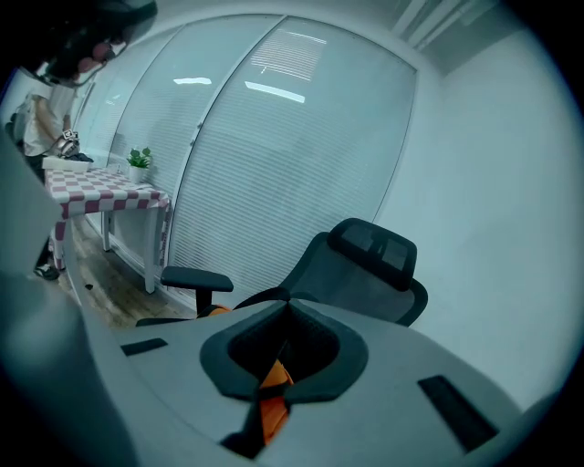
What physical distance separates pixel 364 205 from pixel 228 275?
0.920 meters

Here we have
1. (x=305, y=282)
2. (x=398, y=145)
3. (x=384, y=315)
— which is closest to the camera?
(x=384, y=315)

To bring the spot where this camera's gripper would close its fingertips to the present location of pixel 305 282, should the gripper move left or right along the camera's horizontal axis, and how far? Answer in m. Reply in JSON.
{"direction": "right", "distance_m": 0.071}

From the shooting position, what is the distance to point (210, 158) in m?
0.650

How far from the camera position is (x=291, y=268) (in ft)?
2.607

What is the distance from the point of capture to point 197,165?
65.7cm

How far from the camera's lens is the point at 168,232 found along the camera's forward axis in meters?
0.712

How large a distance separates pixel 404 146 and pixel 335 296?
38.29 inches

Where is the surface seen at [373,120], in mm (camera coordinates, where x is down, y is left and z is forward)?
(-647, -491, 610)

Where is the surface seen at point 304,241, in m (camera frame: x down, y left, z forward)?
(0.062, -0.077, 0.761)

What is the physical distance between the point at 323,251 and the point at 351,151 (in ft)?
1.834

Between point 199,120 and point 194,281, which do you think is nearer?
point 194,281

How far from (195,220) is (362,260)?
0.899 metres

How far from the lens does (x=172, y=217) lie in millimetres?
699

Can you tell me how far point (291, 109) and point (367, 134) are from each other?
1.461 feet

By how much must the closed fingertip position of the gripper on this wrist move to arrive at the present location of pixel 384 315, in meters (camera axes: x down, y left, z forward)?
(0.237, -0.328, 0.264)

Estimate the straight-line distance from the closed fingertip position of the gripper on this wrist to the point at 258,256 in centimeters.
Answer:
69.9

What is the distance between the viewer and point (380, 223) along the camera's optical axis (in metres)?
0.723

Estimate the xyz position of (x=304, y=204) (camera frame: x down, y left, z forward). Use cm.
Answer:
(-13.5, -7.3, 71.7)

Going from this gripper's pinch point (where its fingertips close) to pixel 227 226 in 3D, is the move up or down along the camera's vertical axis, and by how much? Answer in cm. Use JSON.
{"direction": "up", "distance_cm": 7.3}

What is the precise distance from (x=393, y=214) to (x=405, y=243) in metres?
0.386

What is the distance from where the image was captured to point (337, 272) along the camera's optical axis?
540 mm

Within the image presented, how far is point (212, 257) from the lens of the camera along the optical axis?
0.774 metres

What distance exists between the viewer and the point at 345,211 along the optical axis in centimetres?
73.0

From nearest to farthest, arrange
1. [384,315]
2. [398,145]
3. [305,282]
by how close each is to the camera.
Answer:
[384,315] < [305,282] < [398,145]

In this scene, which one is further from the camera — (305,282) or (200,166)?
(200,166)

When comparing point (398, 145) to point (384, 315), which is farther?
point (398, 145)
